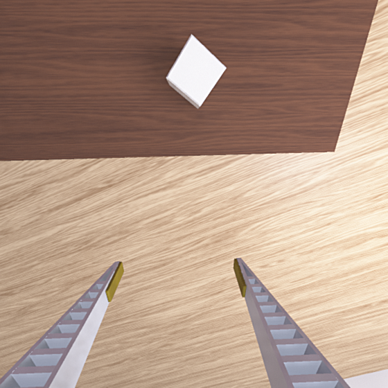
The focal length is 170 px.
The end effector reaches the block with its fingertips after moving 0.02 m right, 0.15 m up and 0.09 m forward.
